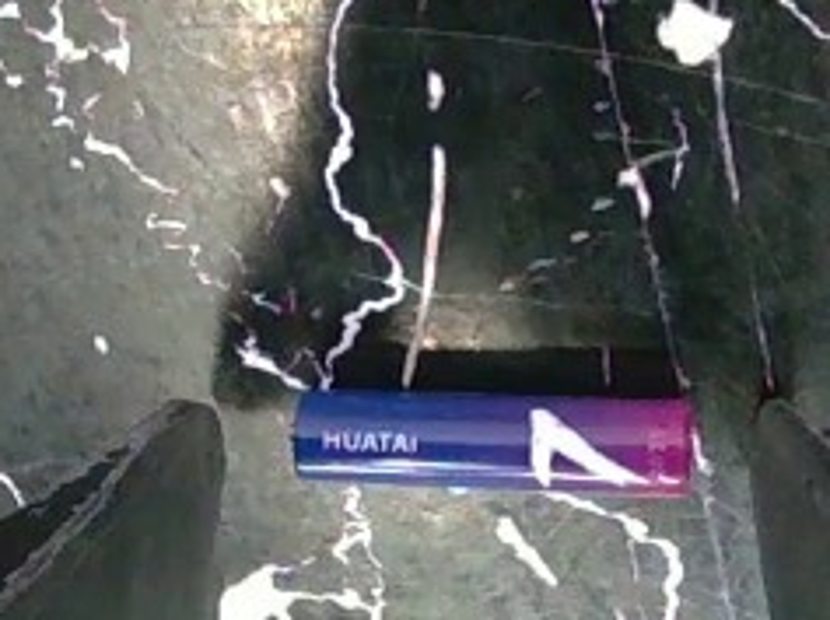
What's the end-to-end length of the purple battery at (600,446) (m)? 0.043 m
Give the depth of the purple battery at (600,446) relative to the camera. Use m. 0.145 m
